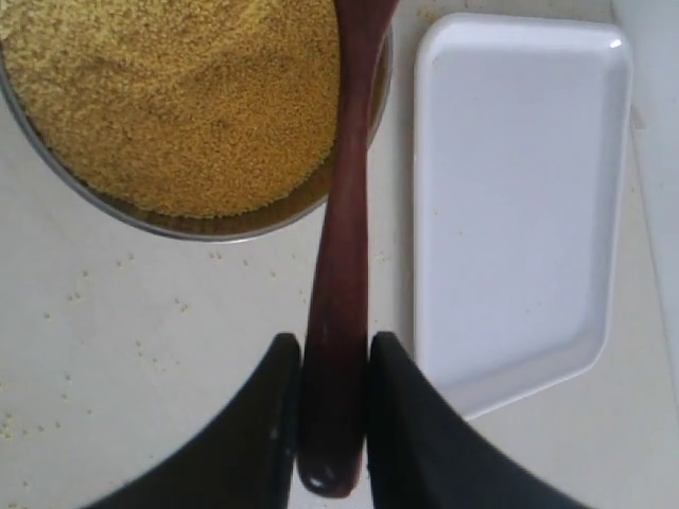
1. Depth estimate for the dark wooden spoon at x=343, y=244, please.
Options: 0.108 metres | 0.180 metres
0.108 metres
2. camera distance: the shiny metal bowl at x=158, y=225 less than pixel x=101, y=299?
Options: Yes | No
Yes
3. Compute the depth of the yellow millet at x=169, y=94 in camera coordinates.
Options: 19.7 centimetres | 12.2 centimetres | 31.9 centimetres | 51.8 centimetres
19.7 centimetres
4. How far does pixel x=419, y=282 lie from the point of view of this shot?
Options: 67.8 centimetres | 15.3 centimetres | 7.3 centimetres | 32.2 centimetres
32.2 centimetres
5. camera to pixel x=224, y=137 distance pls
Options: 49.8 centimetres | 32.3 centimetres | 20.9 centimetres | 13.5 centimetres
20.9 centimetres
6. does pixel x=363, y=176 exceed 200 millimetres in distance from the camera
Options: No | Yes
No
